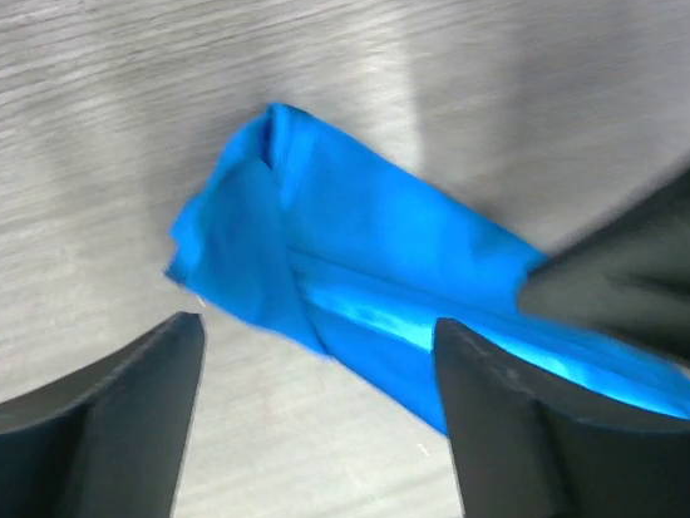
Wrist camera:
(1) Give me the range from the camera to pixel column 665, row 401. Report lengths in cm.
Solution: around 23.9 centimeters
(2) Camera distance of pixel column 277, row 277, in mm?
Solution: around 201 millimeters
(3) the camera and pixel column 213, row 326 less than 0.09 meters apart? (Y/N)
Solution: N
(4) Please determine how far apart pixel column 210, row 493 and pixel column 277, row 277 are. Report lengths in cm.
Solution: around 12.8 centimeters
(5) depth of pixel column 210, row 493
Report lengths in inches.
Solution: around 9.7 inches
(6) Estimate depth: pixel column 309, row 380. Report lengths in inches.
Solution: around 9.5 inches
